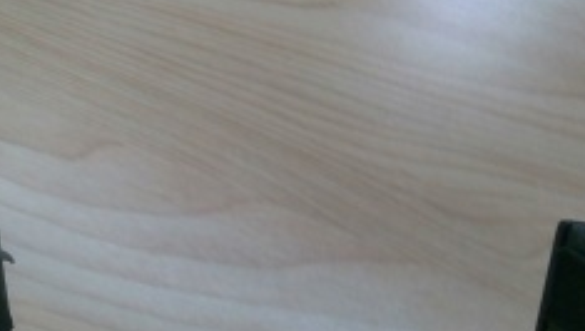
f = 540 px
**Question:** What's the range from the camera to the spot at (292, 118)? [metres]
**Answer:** 0.202 metres

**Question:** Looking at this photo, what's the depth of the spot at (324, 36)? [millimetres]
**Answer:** 224 millimetres

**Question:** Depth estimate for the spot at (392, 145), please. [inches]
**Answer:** 7.9 inches

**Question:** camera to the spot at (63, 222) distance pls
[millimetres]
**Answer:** 171 millimetres

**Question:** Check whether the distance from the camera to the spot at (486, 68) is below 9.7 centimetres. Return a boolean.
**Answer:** false

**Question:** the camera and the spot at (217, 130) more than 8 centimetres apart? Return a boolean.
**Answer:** true

